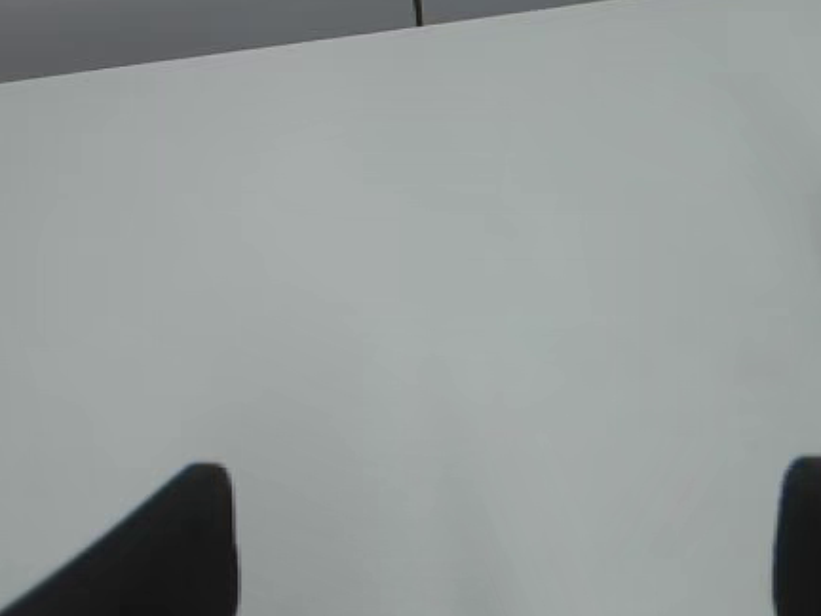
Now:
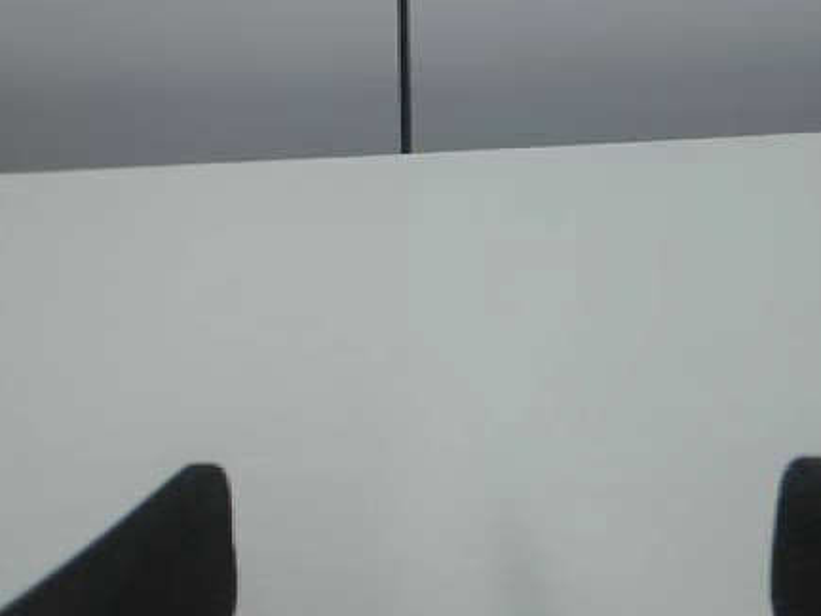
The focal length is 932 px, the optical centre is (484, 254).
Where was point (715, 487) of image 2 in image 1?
[624, 199]
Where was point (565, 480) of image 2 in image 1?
[548, 202]
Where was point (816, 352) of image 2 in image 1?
[685, 132]
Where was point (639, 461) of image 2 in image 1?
[586, 190]
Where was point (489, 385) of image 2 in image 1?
[506, 163]
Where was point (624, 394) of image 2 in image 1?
[579, 161]
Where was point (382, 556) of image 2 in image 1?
[462, 238]
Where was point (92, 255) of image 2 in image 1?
[270, 114]
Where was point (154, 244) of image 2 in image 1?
[303, 105]
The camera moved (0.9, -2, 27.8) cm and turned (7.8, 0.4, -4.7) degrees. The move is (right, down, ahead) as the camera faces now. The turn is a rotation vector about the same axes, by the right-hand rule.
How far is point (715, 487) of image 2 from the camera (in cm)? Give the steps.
Same point in image 1: (624, 199)
Lens distortion: small
Without the rotation = (624, 199) rotated by (-7.8, -0.4, 4.7) degrees = (616, 337)
Disparity in y = 337 − 487 = -150 px
Pixels from centre = 337 − 254 = 83 px
Depth = (focal length × move down − pixels from centre × move ahead) ÷ disparity = (932 × (-2) − 83 × 27.8) ÷ (-150) = (-1864 − 2307.4) ÷ (-150) = -4171.4 ÷ (-150) = 27.8 cm
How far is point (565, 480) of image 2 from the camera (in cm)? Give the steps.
Same point in image 1: (548, 202)
Lens distortion: small
Without the rotation = (548, 202) rotated by (-7.8, -0.4, 4.7) degrees = (540, 334)
Disparity in y = 334 − 480 = -146 px
Pixels from centre = 334 − 254 = 80 px
Depth = (focal length × move down − pixels from centre × move ahead) ÷ disparity = (932 × (-2) − 80 × 27.8) ÷ (-146) = (-1864 − 2224) ÷ (-146) = -4088 ÷ (-146) = 28.0 cm
